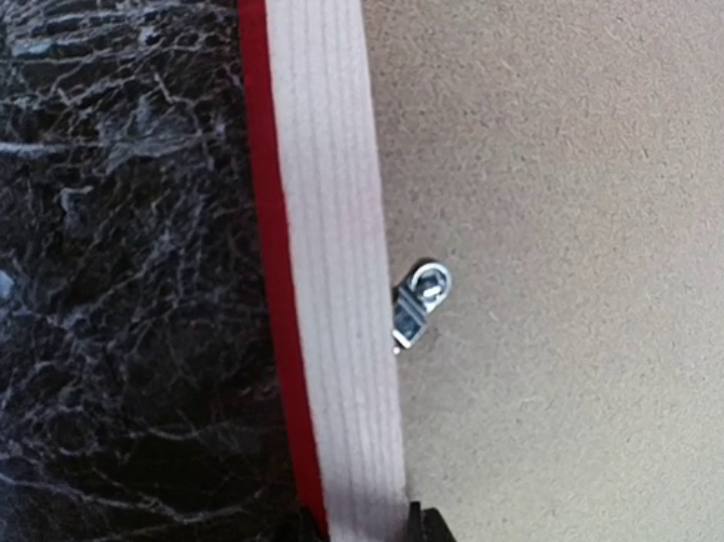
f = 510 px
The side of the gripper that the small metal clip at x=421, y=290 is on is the right.
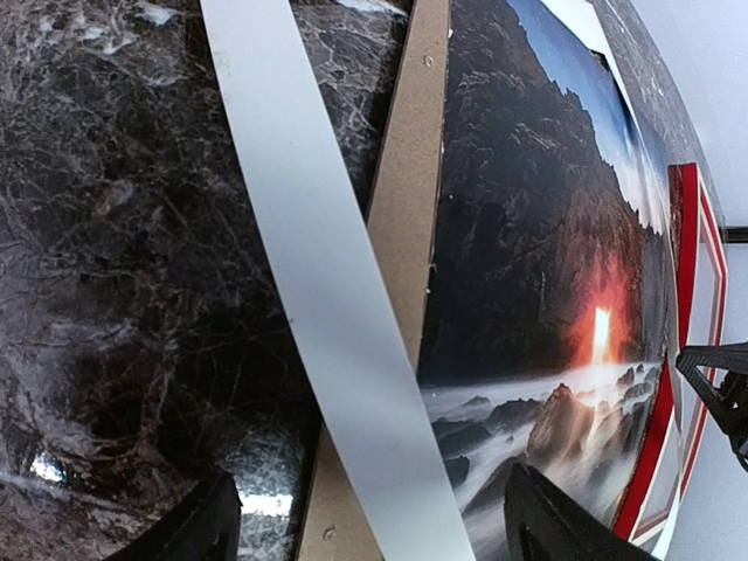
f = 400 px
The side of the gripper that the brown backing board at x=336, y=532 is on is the left.
